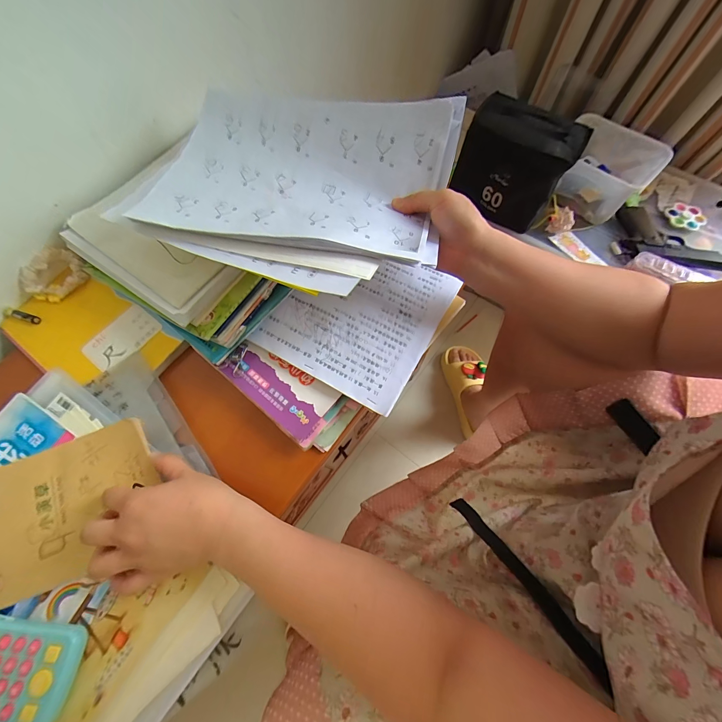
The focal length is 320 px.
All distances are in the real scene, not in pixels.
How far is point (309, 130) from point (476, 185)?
1.421ft

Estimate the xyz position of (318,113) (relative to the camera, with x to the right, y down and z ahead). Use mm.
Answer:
(-48, -278, 359)

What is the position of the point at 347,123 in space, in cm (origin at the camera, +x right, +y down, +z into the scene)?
(-1.5, -26.4, 35.4)

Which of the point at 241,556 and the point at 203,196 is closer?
the point at 241,556

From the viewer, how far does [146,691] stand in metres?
0.266

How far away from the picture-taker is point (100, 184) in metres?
0.424

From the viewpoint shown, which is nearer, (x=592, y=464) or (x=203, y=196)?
(x=203, y=196)

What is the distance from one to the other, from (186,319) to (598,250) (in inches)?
31.14

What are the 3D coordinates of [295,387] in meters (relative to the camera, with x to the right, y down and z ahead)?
(-0.074, 0.030, 0.366)

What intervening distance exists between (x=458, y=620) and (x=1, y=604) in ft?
1.347

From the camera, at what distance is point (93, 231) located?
0.383 metres

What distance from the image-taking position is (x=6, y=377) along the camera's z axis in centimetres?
42.8

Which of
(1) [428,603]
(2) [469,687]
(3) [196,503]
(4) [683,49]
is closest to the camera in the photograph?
(2) [469,687]

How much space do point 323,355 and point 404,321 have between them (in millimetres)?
103

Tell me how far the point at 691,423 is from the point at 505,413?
0.250 meters

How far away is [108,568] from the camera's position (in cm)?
26.7

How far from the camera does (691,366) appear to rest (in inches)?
11.84

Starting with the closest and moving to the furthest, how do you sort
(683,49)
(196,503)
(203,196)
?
(196,503), (203,196), (683,49)

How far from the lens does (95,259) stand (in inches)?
14.79

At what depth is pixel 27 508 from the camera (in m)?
0.320

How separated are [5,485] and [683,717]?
0.551 metres

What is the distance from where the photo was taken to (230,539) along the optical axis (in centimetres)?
26.4

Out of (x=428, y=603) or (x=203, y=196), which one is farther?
(x=203, y=196)
